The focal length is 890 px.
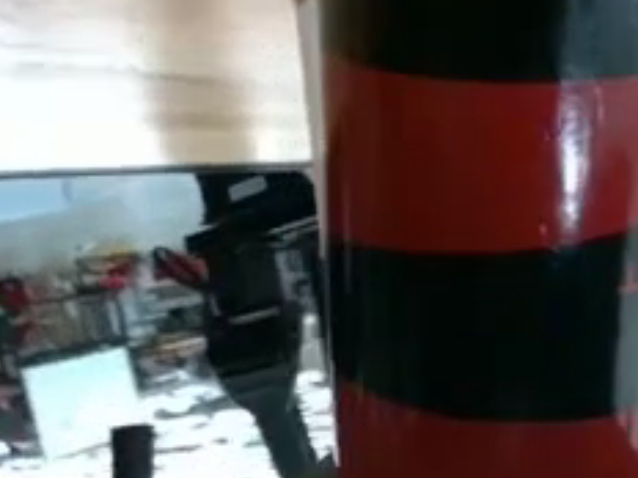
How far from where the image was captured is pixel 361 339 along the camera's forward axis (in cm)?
7.6

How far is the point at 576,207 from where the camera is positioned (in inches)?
2.61

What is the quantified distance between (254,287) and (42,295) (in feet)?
15.029

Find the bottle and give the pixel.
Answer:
(510, 223)

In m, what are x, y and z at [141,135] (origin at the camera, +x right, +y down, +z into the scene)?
(-0.081, -0.047, 0.433)

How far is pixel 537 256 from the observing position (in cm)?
6.7

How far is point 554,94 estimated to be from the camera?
6.4cm

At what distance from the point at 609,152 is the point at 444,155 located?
12mm

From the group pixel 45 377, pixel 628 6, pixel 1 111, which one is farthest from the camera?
pixel 45 377

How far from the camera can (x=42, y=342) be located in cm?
512.4

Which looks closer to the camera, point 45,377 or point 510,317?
point 510,317

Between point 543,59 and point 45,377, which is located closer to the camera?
point 543,59

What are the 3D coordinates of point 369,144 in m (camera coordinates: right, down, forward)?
(0.004, -0.007, 0.071)

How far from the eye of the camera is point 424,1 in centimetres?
6.5

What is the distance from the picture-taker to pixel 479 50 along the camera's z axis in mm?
64

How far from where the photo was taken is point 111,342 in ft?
16.764

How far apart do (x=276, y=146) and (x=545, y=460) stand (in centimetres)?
46.7

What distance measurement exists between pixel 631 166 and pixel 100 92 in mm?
311
